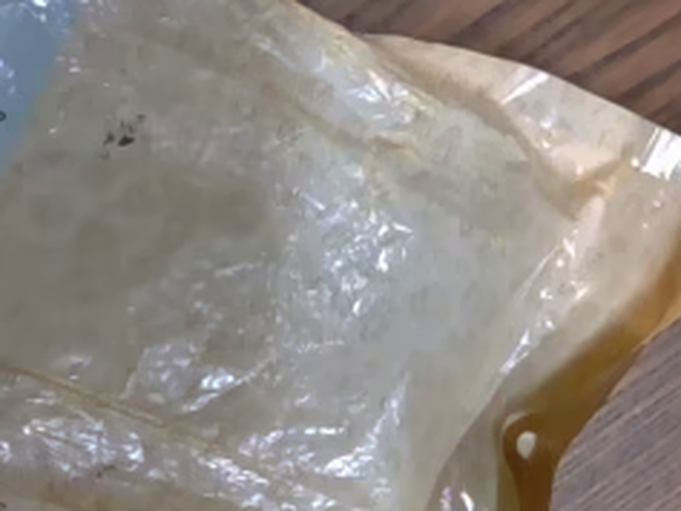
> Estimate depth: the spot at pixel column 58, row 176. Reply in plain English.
The spot at pixel column 58, row 176 sits about 6.1 in away.
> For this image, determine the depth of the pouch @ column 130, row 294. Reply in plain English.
Roughly 6.4 in.
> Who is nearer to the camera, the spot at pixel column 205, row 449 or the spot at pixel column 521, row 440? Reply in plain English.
The spot at pixel column 205, row 449.
